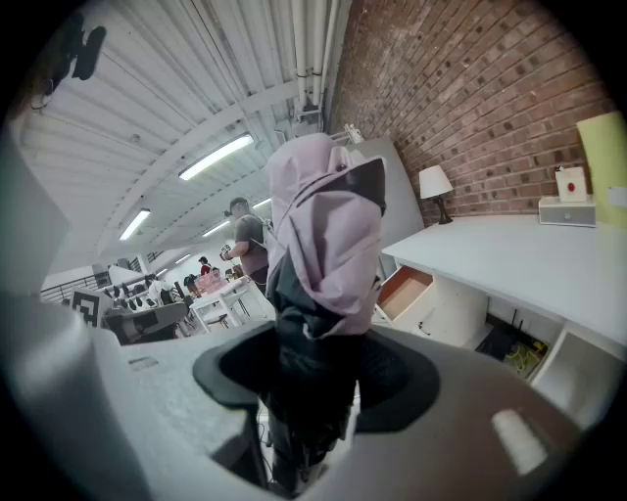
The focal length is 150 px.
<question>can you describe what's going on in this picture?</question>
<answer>it's a fisheye view of a big indoor room with a white ribbed ceiling and a brick wall. a bundle of pinkish-purple and black fabric fills the middle, with a white desk and open drawers on the right. a few people and some tables are off in the background on the left.</answer>
<question>is the point located at (329, 224) closer than 0.12m to the camera</question>
<answer>Yes</answer>
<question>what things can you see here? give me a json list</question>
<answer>["folded fabric", "desk", "table lamp", "open drawers", "brick wall", "ceiling lights", "people"]</answer>
<question>Compute the norm of the vector from the point at (384, 134) to the point located at (329, 224). (in m) Digits only.</question>
<answer>1.524</answer>
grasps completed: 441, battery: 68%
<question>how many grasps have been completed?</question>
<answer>441 grasps have been completed.</answer>
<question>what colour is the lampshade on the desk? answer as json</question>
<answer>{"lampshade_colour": "white"}</answer>
